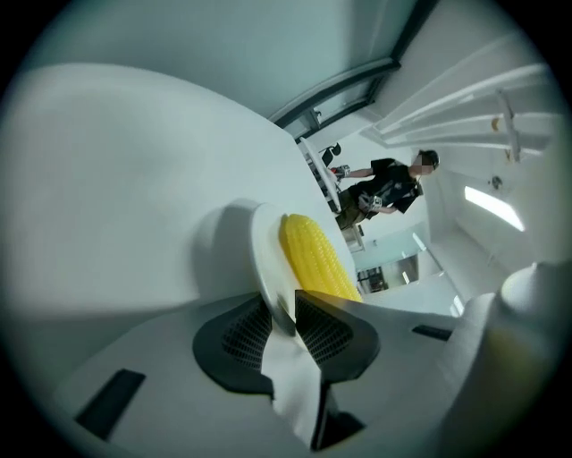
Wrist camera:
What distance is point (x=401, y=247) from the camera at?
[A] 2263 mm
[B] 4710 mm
[A]
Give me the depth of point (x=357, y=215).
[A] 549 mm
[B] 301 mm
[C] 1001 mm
[C]
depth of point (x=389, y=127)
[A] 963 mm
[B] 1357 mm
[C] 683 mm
[B]
